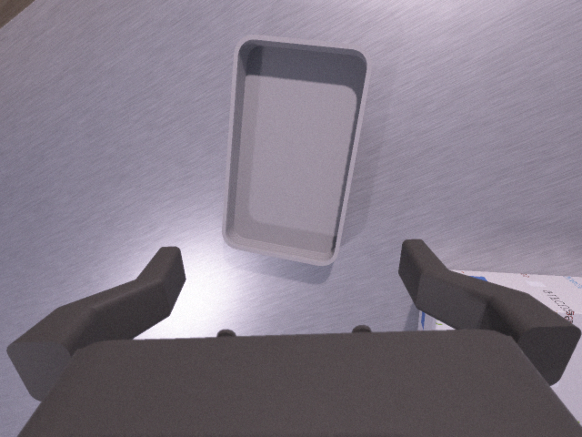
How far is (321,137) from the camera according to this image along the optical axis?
0.25 meters

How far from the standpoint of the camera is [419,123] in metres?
0.24

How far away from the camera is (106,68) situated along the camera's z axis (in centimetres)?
27.4

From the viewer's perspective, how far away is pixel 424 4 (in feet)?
0.72

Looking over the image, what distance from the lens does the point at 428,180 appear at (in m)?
0.25

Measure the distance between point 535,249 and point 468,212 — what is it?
0.06 meters

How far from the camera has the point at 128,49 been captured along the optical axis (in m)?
0.27

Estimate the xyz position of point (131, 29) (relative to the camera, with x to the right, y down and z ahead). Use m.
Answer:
(-0.124, -0.146, 0.261)

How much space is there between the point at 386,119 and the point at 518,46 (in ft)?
0.30

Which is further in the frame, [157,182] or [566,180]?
[157,182]

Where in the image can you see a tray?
[293,145]

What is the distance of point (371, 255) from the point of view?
27.4cm

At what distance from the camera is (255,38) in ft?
0.74

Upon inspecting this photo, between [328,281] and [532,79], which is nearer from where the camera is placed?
[532,79]

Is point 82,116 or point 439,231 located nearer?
point 439,231

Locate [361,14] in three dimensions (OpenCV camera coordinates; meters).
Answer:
(0.048, -0.139, 0.229)

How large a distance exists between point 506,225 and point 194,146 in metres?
0.25

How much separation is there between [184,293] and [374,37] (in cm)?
26.6
